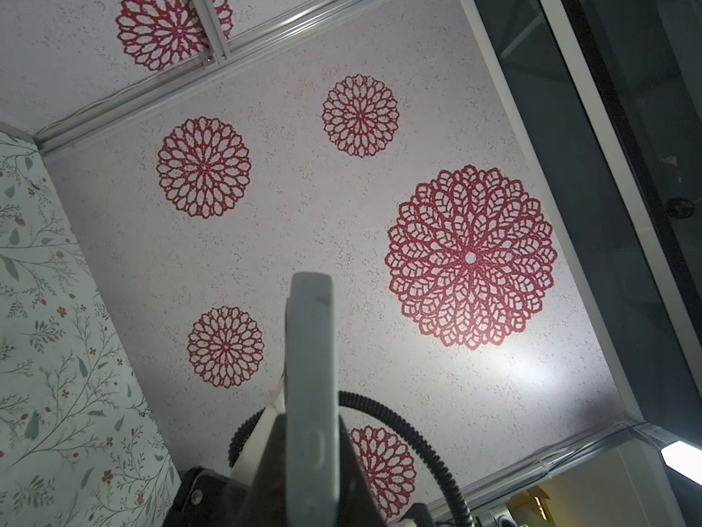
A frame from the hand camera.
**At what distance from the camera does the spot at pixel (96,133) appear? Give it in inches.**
About 22.3 inches

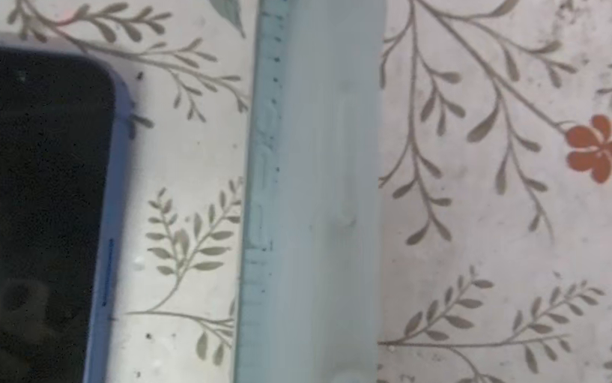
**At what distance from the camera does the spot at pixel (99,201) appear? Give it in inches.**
About 5.8 inches

